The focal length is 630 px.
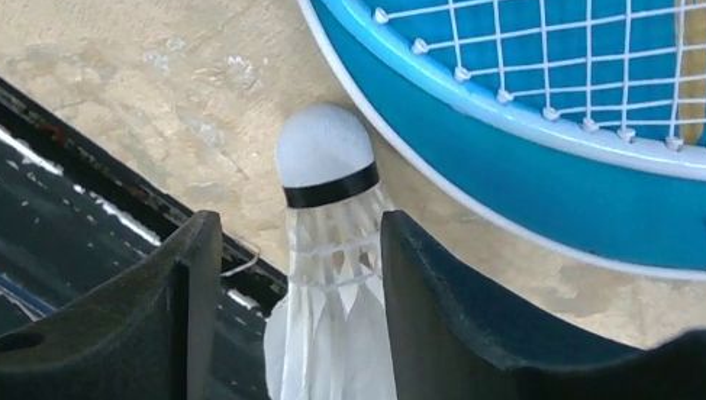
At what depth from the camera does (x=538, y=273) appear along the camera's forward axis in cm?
20.1

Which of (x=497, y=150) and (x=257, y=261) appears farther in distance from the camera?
(x=257, y=261)

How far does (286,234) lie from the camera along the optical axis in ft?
0.671

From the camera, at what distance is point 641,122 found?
0.145 m

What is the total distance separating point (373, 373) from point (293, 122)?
75mm

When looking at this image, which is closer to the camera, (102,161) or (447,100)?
(447,100)

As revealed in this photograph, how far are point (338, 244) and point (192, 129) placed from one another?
0.056 metres

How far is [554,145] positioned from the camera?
147 millimetres

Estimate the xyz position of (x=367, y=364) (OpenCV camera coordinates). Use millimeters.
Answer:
(4, 46, 183)

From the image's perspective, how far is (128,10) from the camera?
167 millimetres

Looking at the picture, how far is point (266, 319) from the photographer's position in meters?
0.223

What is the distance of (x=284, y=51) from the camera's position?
16.9cm

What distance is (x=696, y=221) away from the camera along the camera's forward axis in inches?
6.14

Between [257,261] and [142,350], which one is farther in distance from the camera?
[257,261]

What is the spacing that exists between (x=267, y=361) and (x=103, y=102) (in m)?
0.095

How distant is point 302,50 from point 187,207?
0.228ft

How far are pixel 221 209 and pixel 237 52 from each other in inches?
2.17

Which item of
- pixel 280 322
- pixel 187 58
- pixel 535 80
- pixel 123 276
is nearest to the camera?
pixel 123 276

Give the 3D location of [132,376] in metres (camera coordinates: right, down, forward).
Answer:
(-0.026, 0.020, 0.072)

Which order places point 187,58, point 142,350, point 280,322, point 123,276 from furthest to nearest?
point 280,322 → point 187,58 → point 123,276 → point 142,350

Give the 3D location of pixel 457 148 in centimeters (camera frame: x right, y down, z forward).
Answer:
(2.5, -1.3, 15.5)

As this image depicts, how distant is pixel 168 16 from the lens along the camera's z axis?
0.167 metres

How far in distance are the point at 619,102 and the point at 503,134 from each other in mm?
26
